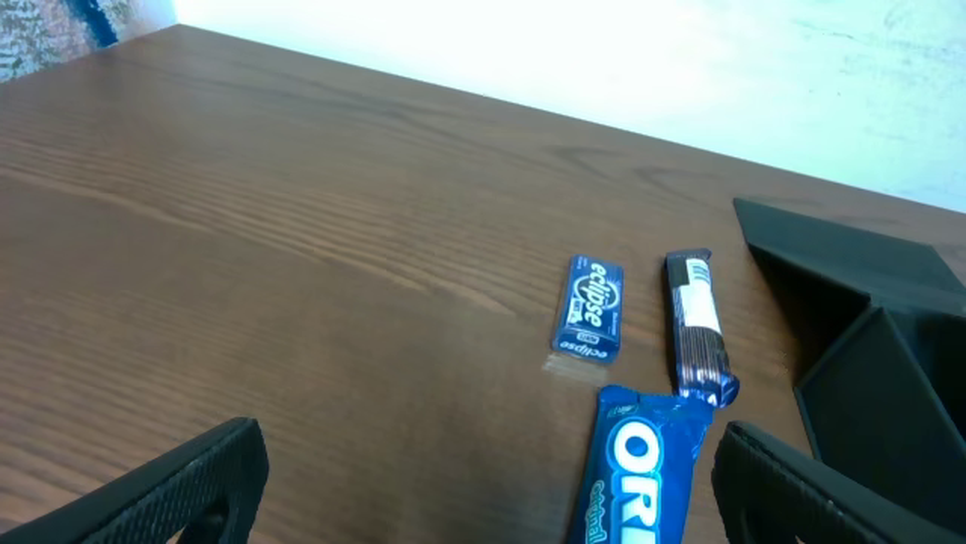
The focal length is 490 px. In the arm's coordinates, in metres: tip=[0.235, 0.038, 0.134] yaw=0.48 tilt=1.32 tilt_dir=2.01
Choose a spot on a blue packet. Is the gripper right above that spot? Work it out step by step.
Blue packet: at (652, 425)
Spot straight below the gripper: below the picture
Offset right in the picture ≈ 0.097 m
Offset up in the picture ≈ 0.081 m
Picture right, in the arm's axes = (cos(yaw), sin(yaw)) = (cos(0.48), sin(0.48)) = (0.887, 0.462)
Picture up, in the arm's axes = (-sin(yaw), cos(yaw)) = (-0.462, 0.887)
Move = offset right × picture right + offset up × picture up = 0.097 × (0.887, 0.462) + 0.081 × (-0.462, 0.887) = (0.049, 0.117) m
Goal = tip + move = (0.235, 0.038) + (0.049, 0.117) = (0.284, 0.155) m
Distance to move = √(0.049² + 0.117²) = 0.127 m
Lined up (within 0.02 m)? 0.127 ≥ 0.02, so no
